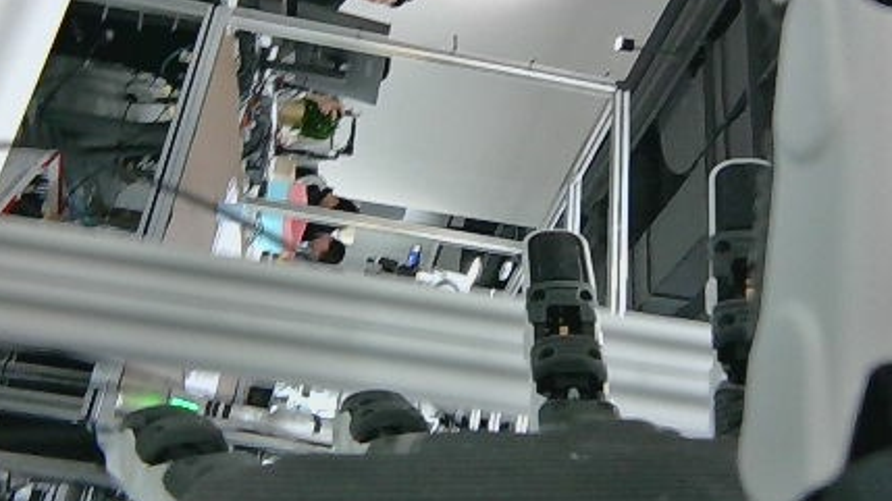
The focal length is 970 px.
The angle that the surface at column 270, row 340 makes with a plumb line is 2 degrees.
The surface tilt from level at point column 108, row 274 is 90 degrees.
